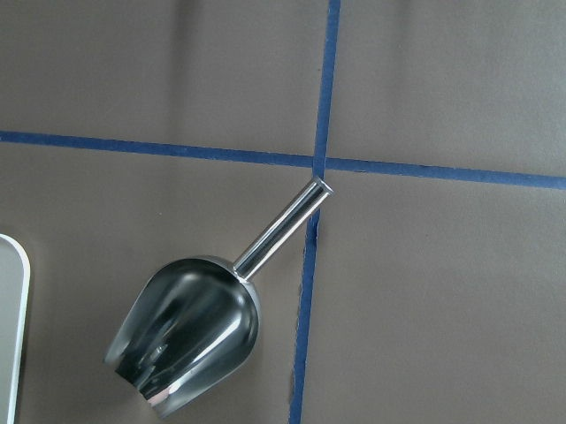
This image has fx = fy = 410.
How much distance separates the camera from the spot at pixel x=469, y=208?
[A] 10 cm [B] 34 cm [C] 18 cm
[B] 34 cm
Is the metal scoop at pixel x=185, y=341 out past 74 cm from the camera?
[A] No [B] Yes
[A] No
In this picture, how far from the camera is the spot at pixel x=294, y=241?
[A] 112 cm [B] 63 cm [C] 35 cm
[C] 35 cm
